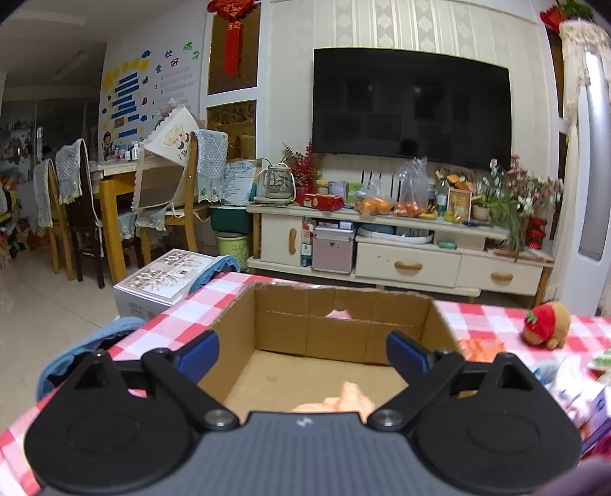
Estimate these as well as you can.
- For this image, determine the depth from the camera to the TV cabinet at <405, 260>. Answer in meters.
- Depth: 1.321 m.
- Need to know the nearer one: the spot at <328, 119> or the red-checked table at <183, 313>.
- the red-checked table at <183, 313>
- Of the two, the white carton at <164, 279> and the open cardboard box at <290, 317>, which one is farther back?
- The white carton lies farther out.
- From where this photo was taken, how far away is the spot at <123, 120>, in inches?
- Maybe 71.9 in.
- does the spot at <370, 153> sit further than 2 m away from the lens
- no
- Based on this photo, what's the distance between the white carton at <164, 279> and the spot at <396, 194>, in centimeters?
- That's roughly 128.2 cm.
